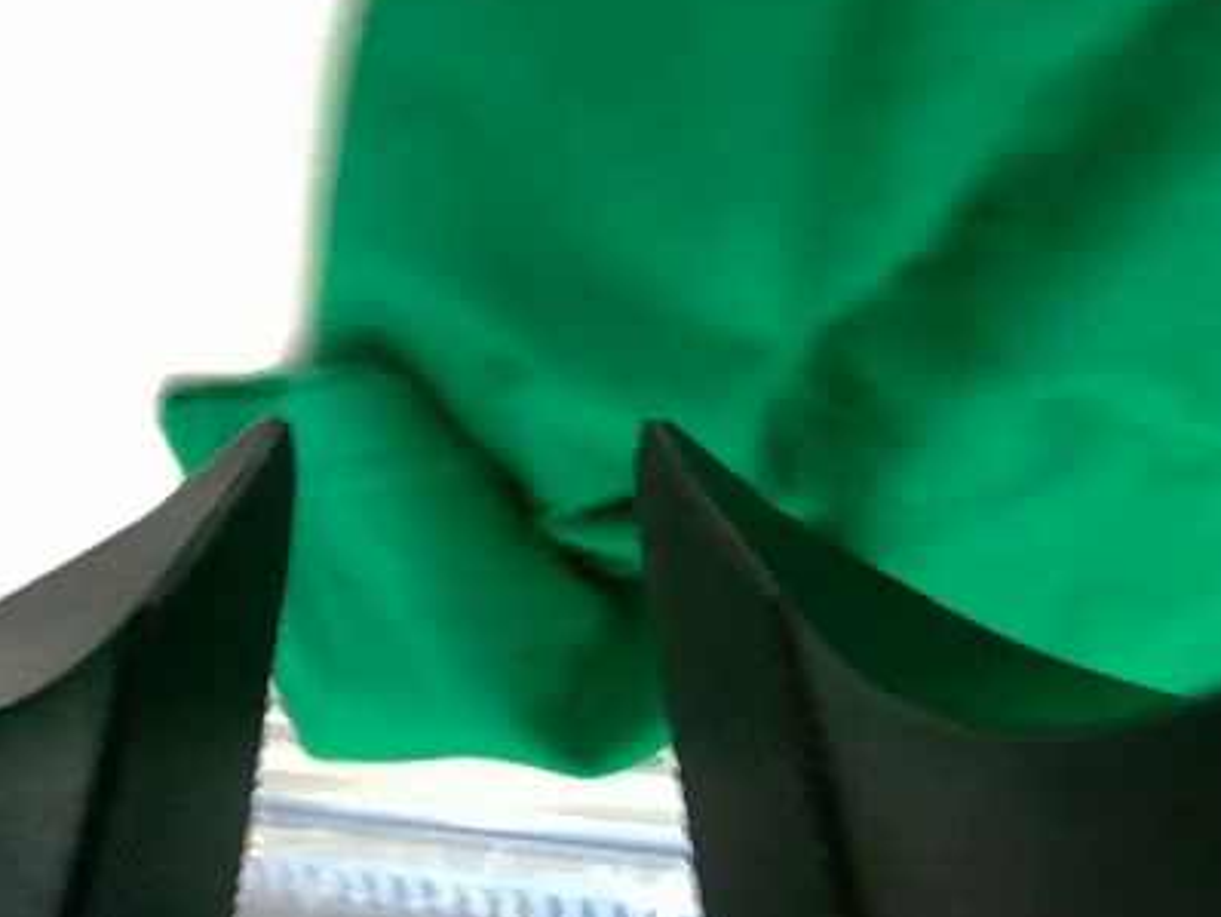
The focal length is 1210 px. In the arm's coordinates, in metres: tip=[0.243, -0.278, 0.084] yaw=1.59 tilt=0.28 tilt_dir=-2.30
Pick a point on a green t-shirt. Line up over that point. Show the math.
Green t-shirt: pixel (909, 72)
Spot straight below the gripper: (537, 197)
Gap right in the image ≈ 0.053 m
Gap up in the image ≈ 0.026 m
Image right, in the arm's axes = (cos(yaw), sin(yaw)) = (cos(1.59), sin(1.59)) = (-0.019, 1.000)
Image up, in the arm's axes = (-sin(yaw), cos(yaw)) = (-1.000, -0.019)
Move = gap right * image right + gap up * image up = 0.053 * (-0.019, 1.000) + 0.026 * (-1.000, -0.019) = (-0.027, 0.053) m
Target = tip + move = (0.243, -0.278) + (-0.027, 0.053) = (0.216, -0.225) m
Distance to move = sqrt((-0.027)^2 + 0.053^2) = 0.059 m
Lined up to begin with (within 0.02 m)? 0.059 >= 0.02, so no
